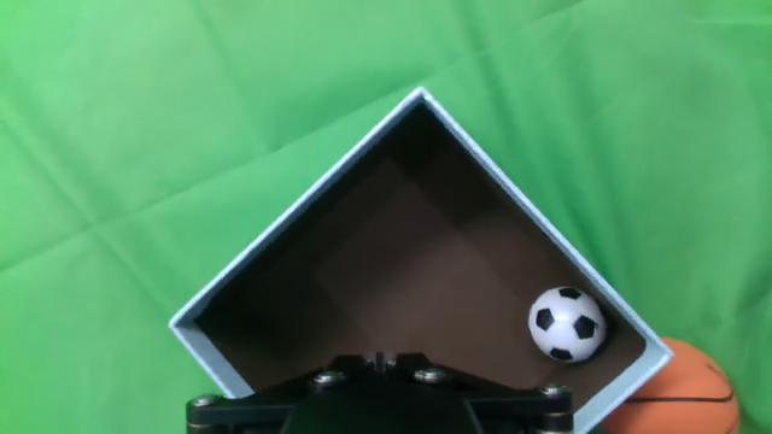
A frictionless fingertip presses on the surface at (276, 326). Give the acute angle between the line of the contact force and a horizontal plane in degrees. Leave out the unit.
86
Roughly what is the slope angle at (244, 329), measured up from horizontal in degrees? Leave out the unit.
29
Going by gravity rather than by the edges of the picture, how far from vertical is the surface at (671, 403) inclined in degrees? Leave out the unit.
69
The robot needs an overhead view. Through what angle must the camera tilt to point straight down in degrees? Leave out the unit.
7
